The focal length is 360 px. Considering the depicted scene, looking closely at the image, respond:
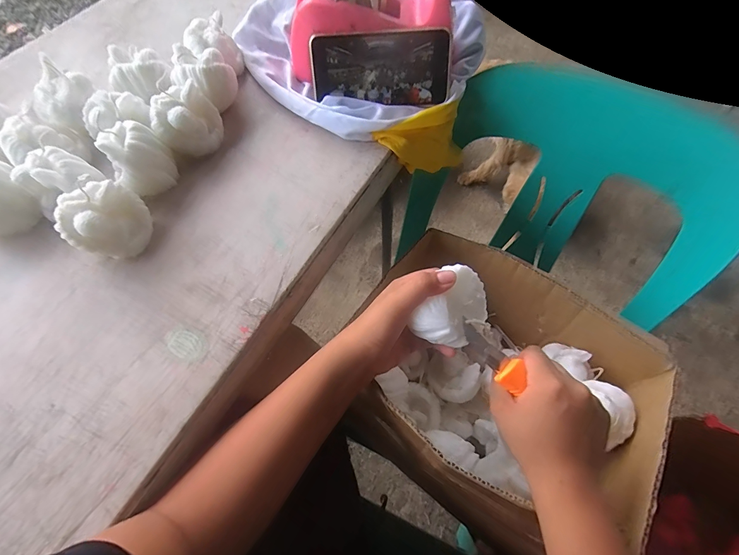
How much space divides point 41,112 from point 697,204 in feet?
2.426

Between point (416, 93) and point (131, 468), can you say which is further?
point (416, 93)

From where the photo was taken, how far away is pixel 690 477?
93.2 cm

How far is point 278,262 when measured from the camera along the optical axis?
1.141 ft

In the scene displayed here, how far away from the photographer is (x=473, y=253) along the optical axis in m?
0.459

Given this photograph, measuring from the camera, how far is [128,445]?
0.276 metres

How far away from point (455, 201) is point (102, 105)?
111.0 centimetres

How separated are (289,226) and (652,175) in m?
0.437

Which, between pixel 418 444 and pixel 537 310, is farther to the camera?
pixel 537 310

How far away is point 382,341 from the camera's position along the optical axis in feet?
1.009

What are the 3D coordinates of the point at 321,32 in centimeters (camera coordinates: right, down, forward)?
(-5.5, -27.6, 41.0)

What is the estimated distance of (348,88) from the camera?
42.6 centimetres

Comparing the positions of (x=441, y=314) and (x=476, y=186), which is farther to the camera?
(x=476, y=186)

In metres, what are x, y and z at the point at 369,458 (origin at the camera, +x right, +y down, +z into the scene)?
(-0.001, 0.455, 0.915)

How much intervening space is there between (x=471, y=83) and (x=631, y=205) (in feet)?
3.790

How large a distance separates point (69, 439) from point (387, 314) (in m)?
0.260

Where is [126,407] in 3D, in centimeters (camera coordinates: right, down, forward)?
(-19.3, 10.3, 28.8)

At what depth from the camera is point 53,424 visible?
0.280 meters

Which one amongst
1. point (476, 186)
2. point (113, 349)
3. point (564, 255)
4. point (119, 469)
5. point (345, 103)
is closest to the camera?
point (119, 469)

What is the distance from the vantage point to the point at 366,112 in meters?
0.418

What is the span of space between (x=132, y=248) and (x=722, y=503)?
4.261ft

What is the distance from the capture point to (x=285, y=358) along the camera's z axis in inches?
15.41

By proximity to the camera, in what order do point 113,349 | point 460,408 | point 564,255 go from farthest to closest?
point 564,255
point 460,408
point 113,349
